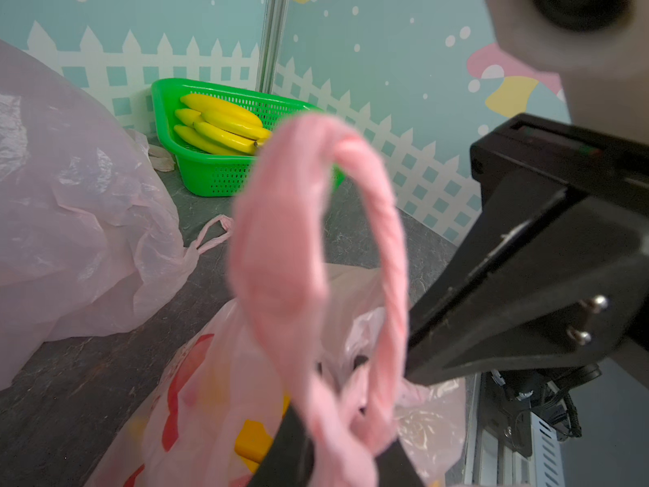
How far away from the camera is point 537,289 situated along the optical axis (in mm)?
76

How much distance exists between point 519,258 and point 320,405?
71 mm

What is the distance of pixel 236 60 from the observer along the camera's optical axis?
683 mm

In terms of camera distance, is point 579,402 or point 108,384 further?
point 579,402

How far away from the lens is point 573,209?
3.06 inches

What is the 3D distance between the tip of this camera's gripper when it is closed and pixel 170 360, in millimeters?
273

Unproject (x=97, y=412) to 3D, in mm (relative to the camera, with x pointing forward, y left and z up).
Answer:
(255, 202, -141)

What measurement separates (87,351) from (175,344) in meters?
0.077

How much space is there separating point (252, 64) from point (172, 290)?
657 mm

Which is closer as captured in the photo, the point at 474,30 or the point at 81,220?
the point at 81,220

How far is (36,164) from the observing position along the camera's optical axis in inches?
8.09

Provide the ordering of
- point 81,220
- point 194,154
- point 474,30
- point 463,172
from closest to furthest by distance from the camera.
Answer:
point 81,220, point 194,154, point 474,30, point 463,172

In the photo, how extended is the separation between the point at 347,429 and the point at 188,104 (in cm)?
61.8

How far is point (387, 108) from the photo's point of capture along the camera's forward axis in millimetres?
642

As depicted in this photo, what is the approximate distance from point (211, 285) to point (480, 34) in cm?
62.5

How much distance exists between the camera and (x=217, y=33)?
0.604 meters

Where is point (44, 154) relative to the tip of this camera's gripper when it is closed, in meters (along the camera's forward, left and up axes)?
(0.112, 0.211, 0.110)

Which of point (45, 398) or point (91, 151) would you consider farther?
point (45, 398)

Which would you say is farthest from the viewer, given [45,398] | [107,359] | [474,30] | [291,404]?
[474,30]

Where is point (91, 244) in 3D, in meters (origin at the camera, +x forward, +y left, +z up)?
(0.232, 0.191, -0.001)

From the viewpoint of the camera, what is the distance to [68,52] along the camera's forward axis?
0.431 meters

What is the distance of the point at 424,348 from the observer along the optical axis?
8.8cm

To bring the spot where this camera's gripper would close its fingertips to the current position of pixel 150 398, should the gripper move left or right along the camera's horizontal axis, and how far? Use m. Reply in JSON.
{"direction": "left", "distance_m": 0.167}

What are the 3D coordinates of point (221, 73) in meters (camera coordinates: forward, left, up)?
(0.667, 0.251, 0.390)

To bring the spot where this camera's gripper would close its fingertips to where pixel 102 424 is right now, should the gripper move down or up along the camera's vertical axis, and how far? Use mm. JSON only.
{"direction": "down", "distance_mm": 100}

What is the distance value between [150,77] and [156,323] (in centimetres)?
47.7

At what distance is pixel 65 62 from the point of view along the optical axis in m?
0.434
